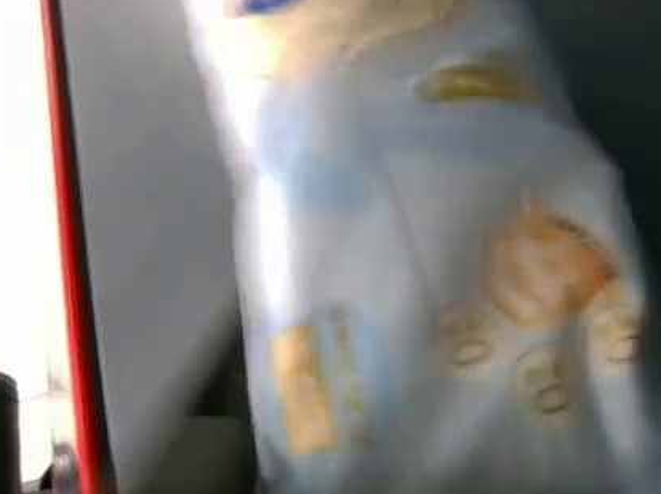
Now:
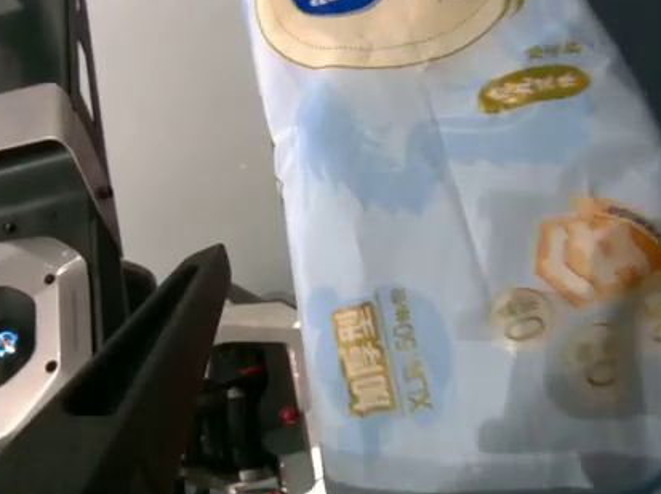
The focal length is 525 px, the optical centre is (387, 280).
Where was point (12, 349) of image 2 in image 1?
out of view
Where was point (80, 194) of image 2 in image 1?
out of view
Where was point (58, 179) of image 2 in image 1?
out of view
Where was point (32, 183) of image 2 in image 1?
out of view
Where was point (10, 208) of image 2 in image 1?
out of view
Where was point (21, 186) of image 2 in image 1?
out of view
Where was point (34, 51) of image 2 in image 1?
out of view
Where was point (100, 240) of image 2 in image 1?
out of view
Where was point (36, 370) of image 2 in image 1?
out of view
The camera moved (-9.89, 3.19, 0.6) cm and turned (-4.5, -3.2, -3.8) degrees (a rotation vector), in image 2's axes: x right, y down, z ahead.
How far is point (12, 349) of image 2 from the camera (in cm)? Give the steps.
Same point in image 1: out of view, so can't triangulate
Estimated depth ≈ 31.2 cm
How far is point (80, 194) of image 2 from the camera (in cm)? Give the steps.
Same point in image 1: out of view, so can't triangulate
Estimated depth ≈ 36.7 cm
